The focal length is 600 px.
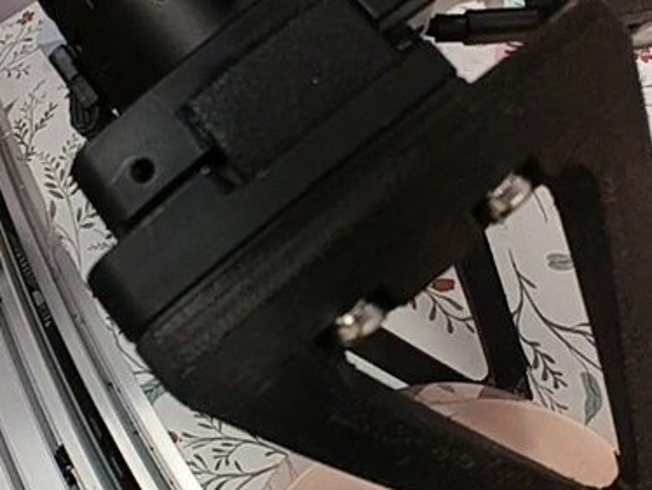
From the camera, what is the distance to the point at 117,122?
72 mm

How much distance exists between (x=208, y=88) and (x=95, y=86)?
53mm

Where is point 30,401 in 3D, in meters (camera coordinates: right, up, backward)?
(-0.157, -0.083, -0.282)

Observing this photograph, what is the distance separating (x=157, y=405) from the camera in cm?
27.9

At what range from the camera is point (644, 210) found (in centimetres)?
6.5

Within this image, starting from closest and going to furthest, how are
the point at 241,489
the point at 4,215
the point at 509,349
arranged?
the point at 509,349 → the point at 241,489 → the point at 4,215

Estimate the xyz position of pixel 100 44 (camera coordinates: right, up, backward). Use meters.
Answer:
(-0.043, 0.039, -0.105)

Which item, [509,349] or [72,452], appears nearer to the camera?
[509,349]

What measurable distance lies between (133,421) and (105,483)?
0.115 ft

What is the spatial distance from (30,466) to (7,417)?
3.2 cm

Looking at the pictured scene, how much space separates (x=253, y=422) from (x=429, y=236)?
2.7cm

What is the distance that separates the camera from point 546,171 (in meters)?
0.062

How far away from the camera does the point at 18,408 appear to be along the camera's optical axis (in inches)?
11.10

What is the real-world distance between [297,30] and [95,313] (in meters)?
0.272

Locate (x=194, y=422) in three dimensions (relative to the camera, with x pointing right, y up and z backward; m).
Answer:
(-0.063, -0.086, -0.273)

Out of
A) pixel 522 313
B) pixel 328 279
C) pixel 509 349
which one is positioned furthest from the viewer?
pixel 522 313

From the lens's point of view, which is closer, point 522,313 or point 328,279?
point 328,279

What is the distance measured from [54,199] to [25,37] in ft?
0.633

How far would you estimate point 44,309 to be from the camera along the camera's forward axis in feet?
1.026

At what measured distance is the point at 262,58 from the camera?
0.072m

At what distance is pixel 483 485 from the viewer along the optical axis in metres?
0.070

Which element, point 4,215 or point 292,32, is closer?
point 292,32

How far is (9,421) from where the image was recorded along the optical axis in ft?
0.914
